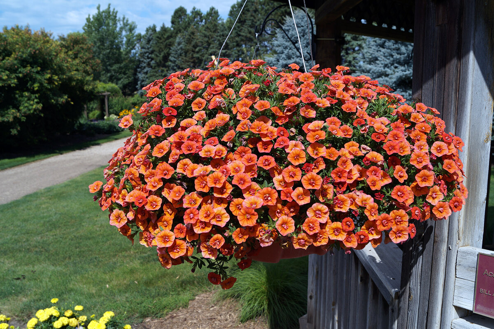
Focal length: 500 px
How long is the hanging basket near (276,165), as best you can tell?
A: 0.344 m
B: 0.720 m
B

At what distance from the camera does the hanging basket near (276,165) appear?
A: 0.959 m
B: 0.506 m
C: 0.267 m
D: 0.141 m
A

